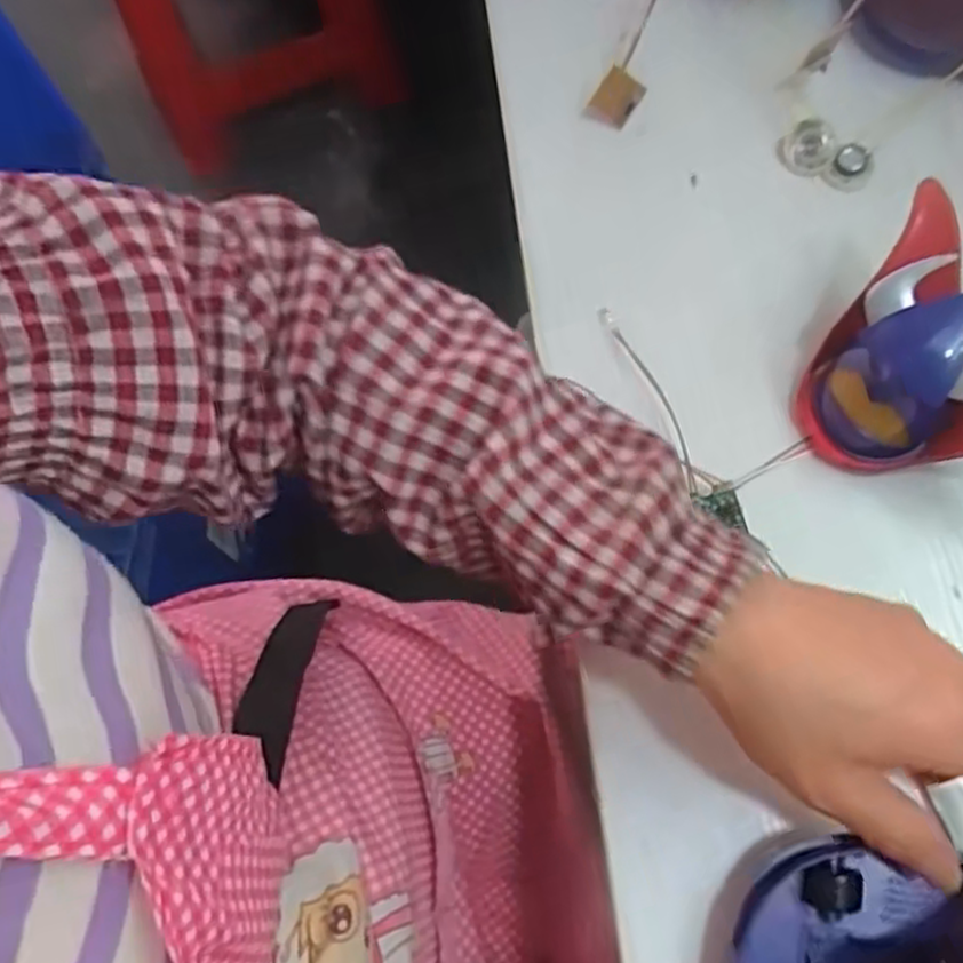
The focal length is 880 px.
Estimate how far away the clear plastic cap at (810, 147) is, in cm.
44.6
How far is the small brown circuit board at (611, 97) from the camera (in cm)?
45.5
